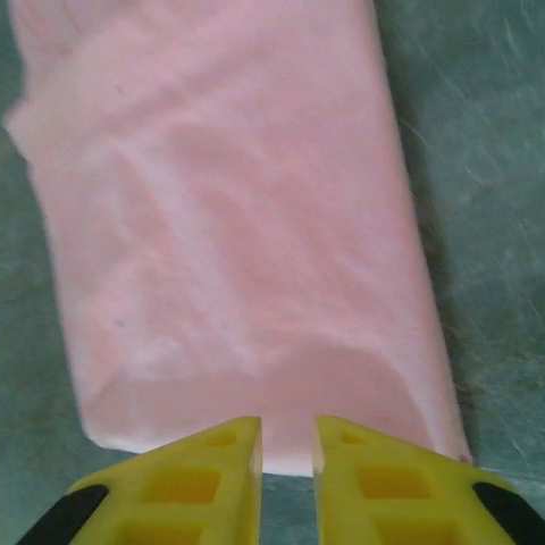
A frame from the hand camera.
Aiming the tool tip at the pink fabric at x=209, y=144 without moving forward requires 0.03 metres to the left and 0.04 metres up.
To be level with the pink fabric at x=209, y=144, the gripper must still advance 0.12 metres.
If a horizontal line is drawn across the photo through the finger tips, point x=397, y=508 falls below it.
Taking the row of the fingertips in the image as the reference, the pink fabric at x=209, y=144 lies above it.
